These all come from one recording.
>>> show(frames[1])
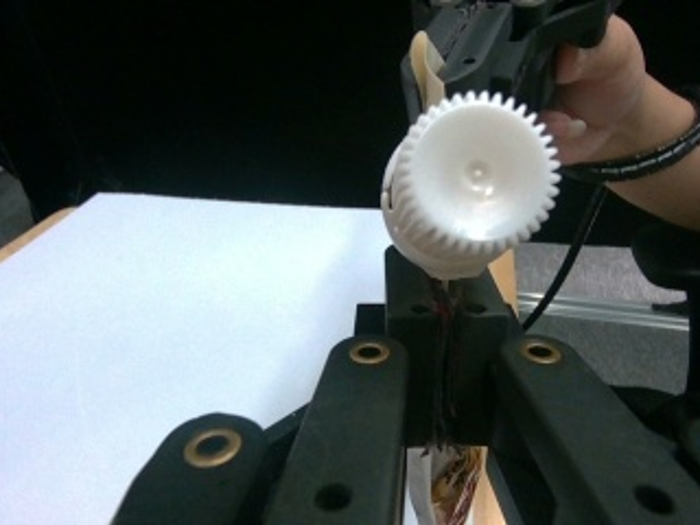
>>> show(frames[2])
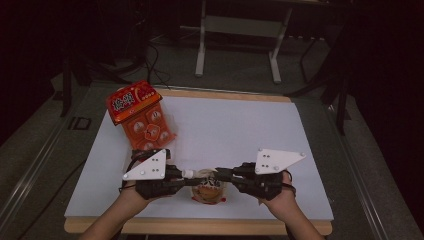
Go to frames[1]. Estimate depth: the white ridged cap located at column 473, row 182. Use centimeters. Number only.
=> 7.0
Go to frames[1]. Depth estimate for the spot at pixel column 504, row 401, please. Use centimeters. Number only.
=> 7.2
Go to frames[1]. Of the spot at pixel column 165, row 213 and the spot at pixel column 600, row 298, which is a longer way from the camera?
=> spot at pixel column 600, row 298
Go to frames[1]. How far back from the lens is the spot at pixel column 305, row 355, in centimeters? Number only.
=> 38.7
